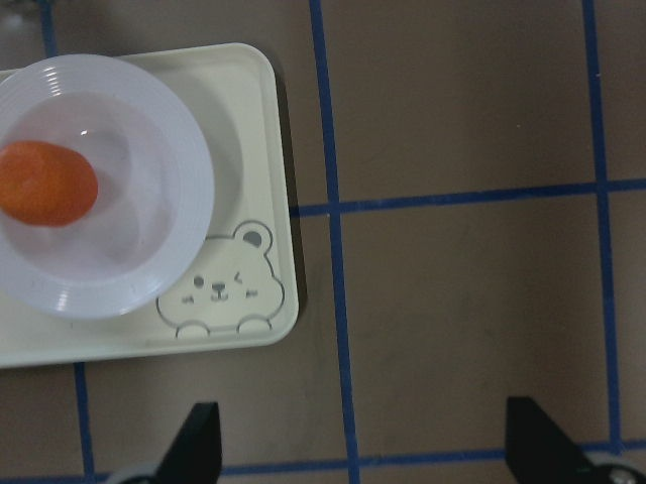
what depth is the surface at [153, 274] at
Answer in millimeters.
422 millimeters
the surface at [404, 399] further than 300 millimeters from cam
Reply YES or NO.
YES
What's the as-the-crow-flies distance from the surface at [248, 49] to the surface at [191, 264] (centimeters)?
19.9 centimeters
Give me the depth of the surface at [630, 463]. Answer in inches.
16.7 inches
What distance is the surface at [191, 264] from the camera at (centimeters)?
42.9 centimeters
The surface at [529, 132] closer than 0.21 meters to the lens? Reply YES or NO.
NO
